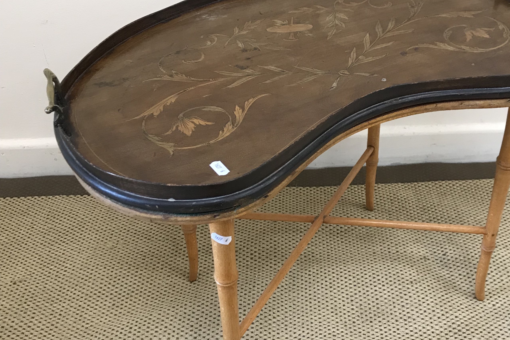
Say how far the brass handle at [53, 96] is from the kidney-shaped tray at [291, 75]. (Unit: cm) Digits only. 31.8
